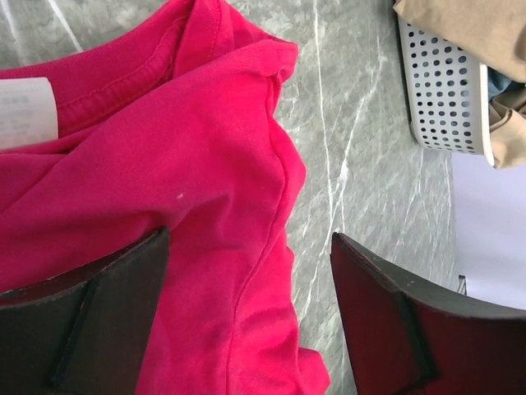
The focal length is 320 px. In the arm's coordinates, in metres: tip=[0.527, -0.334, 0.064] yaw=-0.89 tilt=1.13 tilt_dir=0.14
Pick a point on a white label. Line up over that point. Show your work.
White label: at (28, 106)
Where the gripper would land: (213, 233)
Offset right in the picture ~ -0.082 m
Offset up in the picture ~ 0.047 m
Picture right, in the arm's axes = (cos(yaw), sin(yaw)) = (cos(-0.89), sin(-0.89)) = (0.629, -0.777)
Picture up, in the arm's axes = (-sin(yaw), cos(yaw)) = (0.777, 0.629)
Move = offset right * picture right + offset up * picture up = -0.082 * (0.629, -0.777) + 0.047 * (0.777, 0.629) = (-0.015, 0.093) m
Target = tip + move = (0.527, -0.334) + (-0.015, 0.093) = (0.512, -0.241) m
Length of the move = sqrt((-0.015)**2 + 0.093**2) = 0.094 m
Lined up before moving (within 0.02 m)? 0.094 >= 0.02, so no
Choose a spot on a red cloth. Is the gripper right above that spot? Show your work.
Red cloth: at (173, 141)
Where the gripper would land: (213, 233)
Offset right in the picture ~ -0.029 m
Offset up in the picture ~ 0.042 m
Picture right, in the arm's axes = (cos(yaw), sin(yaw)) = (cos(-0.89), sin(-0.89)) = (0.629, -0.777)
Picture up, in the arm's axes = (-sin(yaw), cos(yaw)) = (0.777, 0.629)
Move = offset right * picture right + offset up * picture up = -0.029 * (0.629, -0.777) + 0.042 * (0.777, 0.629) = (0.014, 0.049) m
Target = tip + move = (0.527, -0.334) + (0.014, 0.049) = (0.541, -0.285) m
Length of the move = sqrt(0.014**2 + 0.049**2) = 0.051 m
Lined up (within 0.02 m)? 0.051 >= 0.02, so no
